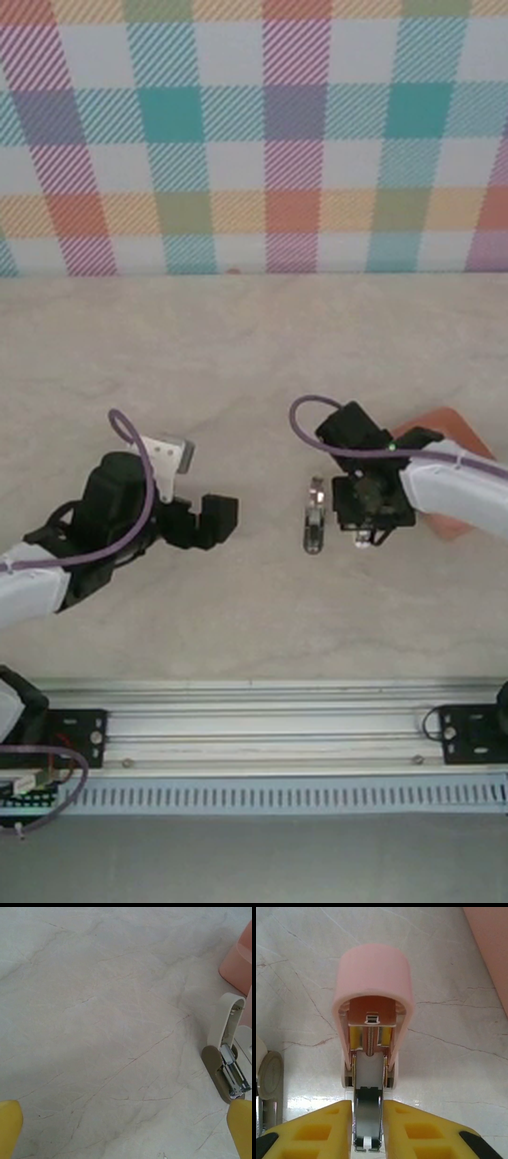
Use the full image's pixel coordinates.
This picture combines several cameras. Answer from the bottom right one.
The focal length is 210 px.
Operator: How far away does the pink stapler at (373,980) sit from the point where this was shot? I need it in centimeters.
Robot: About 4.8 centimeters.
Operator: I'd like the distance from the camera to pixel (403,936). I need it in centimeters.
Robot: Approximately 11.1 centimeters.
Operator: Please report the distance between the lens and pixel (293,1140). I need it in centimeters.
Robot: Roughly 5.8 centimeters from the viewpoint.
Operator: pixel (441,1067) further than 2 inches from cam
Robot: Yep
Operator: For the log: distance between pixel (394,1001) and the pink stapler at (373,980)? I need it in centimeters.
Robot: My estimate is 1.0 centimeters.
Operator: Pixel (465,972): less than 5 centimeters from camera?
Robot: Nope
